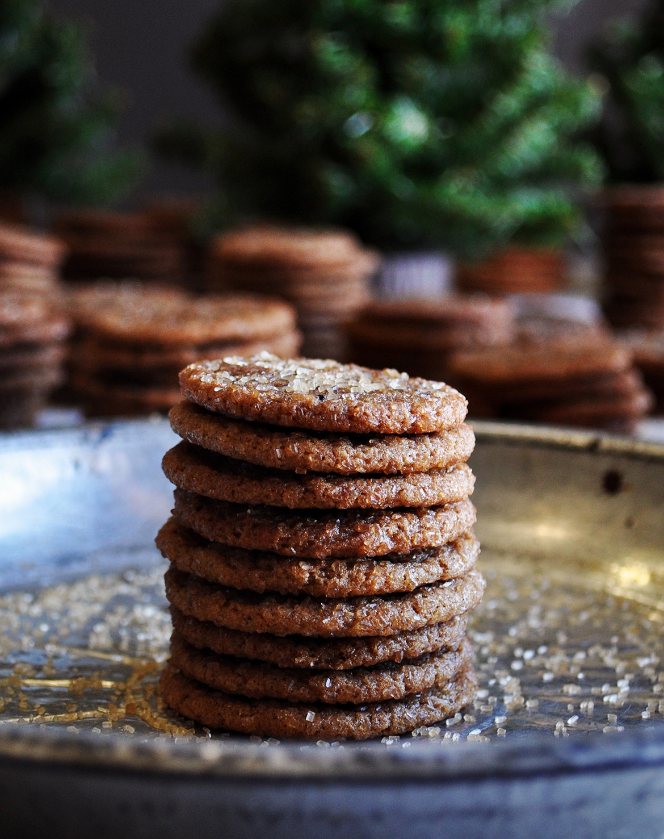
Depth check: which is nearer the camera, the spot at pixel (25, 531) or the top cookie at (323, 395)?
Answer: top cookie at (323, 395)
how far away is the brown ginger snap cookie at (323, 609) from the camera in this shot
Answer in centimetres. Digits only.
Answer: 32.9
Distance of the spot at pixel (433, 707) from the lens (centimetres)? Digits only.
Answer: 34.4
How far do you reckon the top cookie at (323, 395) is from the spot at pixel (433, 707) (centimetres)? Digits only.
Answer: 7.2
